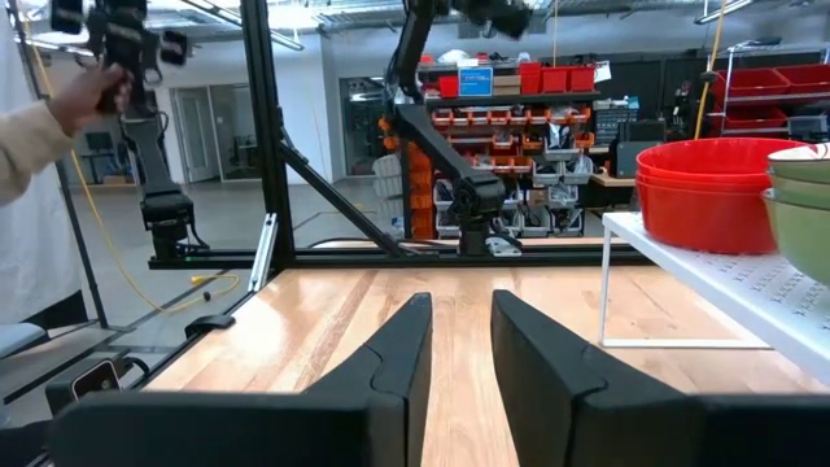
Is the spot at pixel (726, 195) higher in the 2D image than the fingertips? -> Yes.
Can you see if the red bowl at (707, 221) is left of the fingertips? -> No.
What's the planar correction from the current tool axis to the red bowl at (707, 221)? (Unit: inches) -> right 7.7 and down 1.5
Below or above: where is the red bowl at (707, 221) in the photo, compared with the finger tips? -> Above.
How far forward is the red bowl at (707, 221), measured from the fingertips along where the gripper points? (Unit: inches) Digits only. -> 7.2
